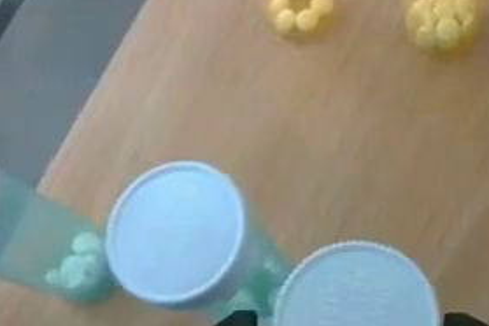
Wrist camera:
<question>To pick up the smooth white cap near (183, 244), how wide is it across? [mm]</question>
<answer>~26 millimetres</answer>
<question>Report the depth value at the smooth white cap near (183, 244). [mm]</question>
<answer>~97 millimetres</answer>
